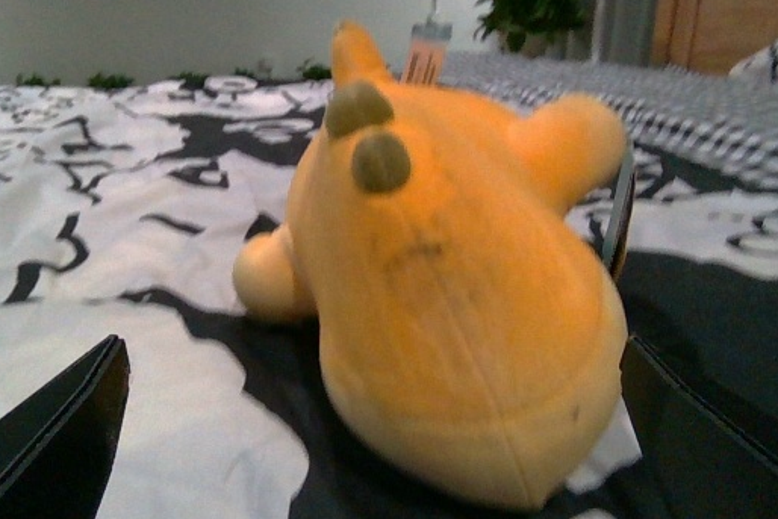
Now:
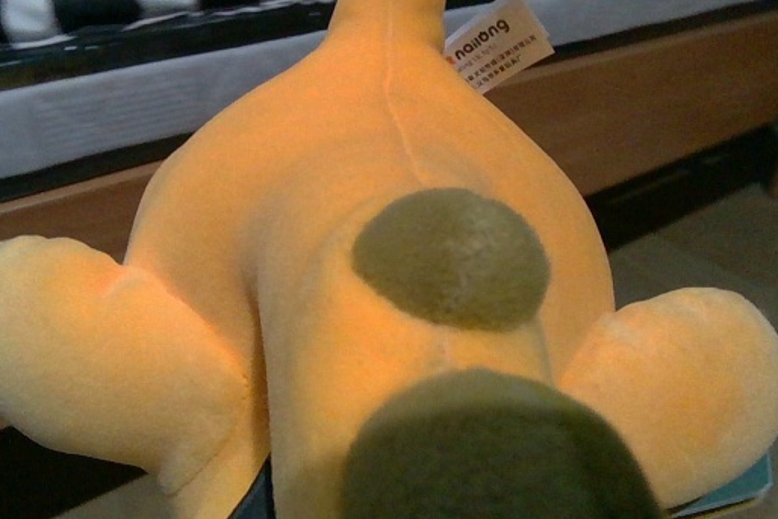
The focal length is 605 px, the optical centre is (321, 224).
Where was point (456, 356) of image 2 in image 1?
moved
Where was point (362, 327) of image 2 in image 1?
moved
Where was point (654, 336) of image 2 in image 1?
moved
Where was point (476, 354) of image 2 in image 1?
moved
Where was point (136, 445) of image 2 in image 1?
moved
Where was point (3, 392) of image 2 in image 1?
moved
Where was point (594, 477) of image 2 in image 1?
on the gripper
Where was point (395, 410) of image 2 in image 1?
moved
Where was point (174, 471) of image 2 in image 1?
moved
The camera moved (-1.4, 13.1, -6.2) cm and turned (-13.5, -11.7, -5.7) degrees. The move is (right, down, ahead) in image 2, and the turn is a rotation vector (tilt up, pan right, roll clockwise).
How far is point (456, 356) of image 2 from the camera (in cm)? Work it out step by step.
Match in image 1: it moved, so can't triangulate
Depth ≈ 5.6 cm
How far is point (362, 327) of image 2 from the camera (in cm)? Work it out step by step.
Match in image 1: it moved, so can't triangulate
Depth ≈ 6.0 cm
